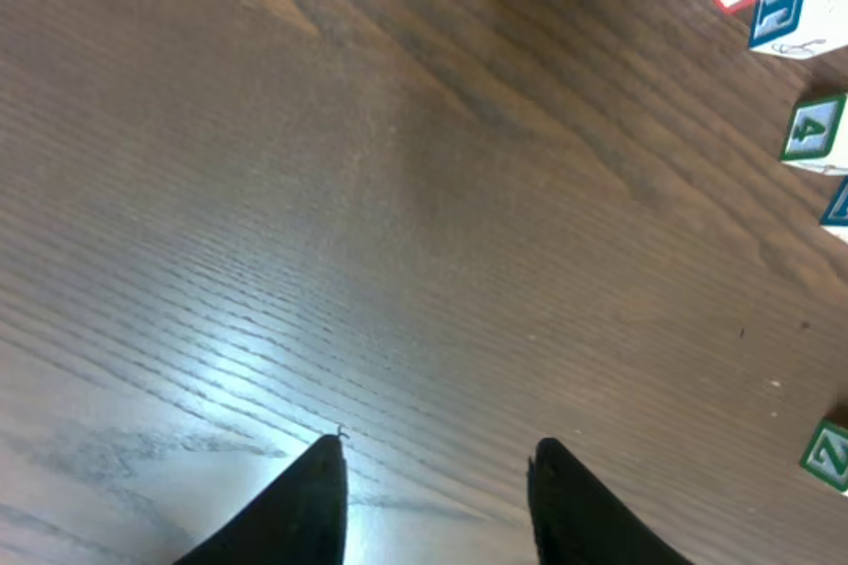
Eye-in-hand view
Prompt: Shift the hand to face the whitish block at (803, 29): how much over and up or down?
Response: Go 15.7 centimetres to the right and 7.5 centimetres up.

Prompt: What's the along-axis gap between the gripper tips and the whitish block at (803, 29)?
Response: About 17.3 centimetres.

